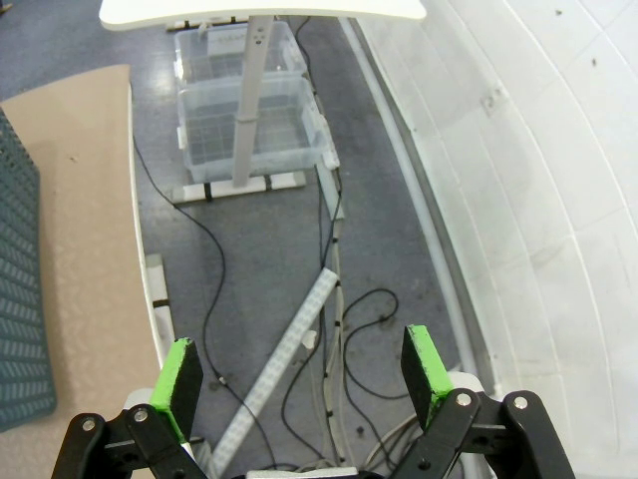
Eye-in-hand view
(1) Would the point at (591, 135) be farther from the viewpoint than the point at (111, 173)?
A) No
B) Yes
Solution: B
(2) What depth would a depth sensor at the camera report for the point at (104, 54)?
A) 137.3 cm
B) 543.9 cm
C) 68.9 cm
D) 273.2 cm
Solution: A
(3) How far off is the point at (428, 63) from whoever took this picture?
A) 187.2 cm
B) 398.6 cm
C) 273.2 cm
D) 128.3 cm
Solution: D
